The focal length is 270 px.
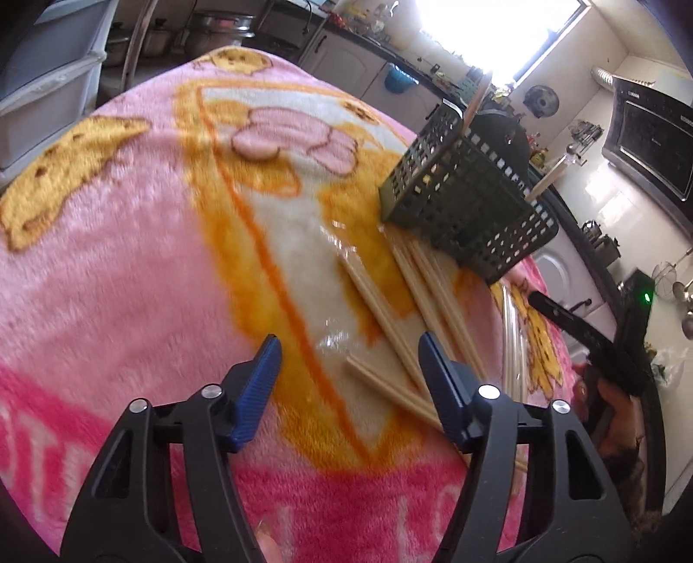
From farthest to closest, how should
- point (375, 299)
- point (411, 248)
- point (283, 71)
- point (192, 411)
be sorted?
point (283, 71)
point (411, 248)
point (375, 299)
point (192, 411)

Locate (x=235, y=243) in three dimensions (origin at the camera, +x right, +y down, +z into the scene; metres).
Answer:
(-0.063, -0.019, 0.143)

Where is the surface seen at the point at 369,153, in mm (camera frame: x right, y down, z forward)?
(31, -162, 325)

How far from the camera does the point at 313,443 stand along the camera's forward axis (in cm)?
10.4

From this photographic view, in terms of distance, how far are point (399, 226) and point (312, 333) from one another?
0.493 ft

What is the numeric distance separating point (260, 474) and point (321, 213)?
173 millimetres

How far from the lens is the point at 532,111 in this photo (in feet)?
4.596

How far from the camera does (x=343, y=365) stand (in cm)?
13.7

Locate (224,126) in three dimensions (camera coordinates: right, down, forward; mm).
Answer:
(-112, -138, 199)

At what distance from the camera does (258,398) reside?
8.3 centimetres

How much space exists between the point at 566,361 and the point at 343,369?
490mm

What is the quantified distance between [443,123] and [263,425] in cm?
25.0

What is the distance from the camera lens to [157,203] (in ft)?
0.414

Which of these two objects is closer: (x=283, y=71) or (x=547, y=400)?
(x=547, y=400)

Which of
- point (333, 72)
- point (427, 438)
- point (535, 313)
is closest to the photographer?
point (427, 438)

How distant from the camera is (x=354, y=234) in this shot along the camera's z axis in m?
0.205

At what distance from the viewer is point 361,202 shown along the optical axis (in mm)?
240

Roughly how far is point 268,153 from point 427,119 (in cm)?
144.1

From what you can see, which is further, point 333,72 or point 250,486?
point 333,72

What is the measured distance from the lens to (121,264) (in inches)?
3.85

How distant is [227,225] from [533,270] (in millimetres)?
605

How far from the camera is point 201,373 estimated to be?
0.317 feet

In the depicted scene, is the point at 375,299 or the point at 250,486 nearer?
the point at 250,486
